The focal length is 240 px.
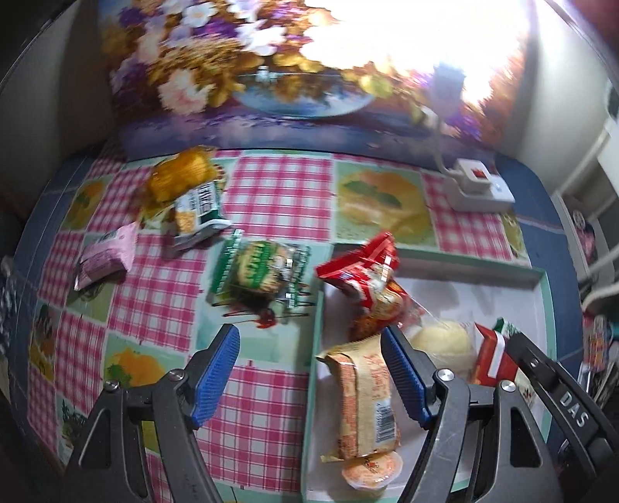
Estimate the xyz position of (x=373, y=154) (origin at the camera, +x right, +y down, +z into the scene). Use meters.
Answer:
(0.087, -0.147, 0.284)

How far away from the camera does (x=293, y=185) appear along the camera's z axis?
26.6 centimetres

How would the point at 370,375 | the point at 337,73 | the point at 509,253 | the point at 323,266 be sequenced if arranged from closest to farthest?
the point at 370,375, the point at 323,266, the point at 337,73, the point at 509,253

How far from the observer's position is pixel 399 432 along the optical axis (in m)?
0.146

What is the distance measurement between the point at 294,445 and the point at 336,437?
0.122ft

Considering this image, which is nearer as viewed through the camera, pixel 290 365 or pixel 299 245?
pixel 290 365

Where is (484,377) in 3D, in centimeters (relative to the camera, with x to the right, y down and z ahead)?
(14.3, 9.1, 13.8)

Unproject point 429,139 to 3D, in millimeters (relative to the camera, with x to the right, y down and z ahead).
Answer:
(157, -164, 250)

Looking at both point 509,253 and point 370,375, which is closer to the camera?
point 370,375

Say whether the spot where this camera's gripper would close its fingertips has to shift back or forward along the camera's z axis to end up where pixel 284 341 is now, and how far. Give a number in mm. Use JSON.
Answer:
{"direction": "forward", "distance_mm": 69}

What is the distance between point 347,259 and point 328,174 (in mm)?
140

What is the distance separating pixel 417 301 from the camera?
21.0cm

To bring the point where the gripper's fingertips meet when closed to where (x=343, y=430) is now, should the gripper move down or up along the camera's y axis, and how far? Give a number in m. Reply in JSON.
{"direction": "down", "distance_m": 0.079}

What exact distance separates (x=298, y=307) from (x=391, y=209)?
151mm

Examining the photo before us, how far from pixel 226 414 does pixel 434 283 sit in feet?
0.766

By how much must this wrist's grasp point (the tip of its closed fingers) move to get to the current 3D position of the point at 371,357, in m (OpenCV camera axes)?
(0.046, 0.031, 0.028)

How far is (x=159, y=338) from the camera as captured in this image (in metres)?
0.196

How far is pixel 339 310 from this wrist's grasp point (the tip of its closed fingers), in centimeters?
8.1

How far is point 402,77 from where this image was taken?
0.634 feet

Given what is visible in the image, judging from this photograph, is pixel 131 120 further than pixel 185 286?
Yes

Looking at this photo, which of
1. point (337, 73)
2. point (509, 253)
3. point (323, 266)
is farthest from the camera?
point (509, 253)

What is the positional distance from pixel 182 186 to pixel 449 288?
321 mm

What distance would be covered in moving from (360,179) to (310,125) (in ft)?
0.310

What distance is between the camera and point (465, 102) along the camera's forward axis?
0.638ft

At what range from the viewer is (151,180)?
0.746 feet

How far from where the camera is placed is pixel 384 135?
0.259 m

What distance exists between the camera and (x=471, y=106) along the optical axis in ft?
0.644
